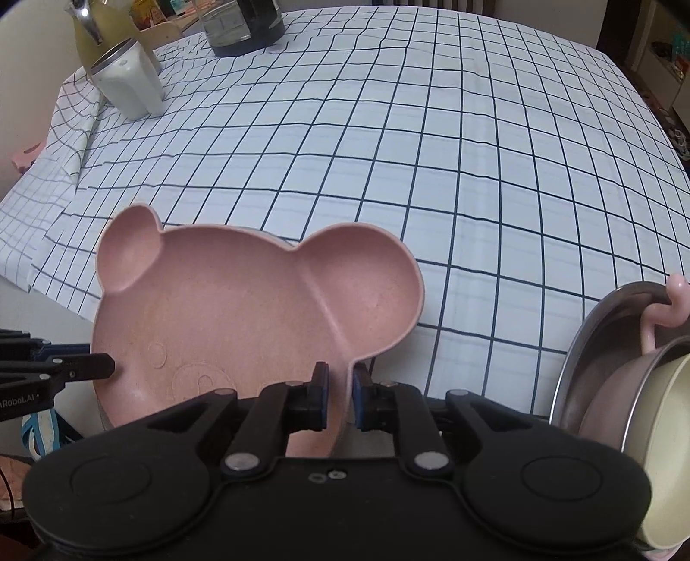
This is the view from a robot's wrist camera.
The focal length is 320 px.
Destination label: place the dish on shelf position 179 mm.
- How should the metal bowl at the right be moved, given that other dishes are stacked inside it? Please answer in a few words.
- Slowly, keeping it level
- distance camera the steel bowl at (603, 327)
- 14.9 centimeters
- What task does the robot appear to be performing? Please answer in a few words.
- Handling a pink plate
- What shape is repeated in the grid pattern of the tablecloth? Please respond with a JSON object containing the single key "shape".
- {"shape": "square"}
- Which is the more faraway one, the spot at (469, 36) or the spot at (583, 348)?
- the spot at (469, 36)
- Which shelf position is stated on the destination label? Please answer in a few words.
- 179 mm
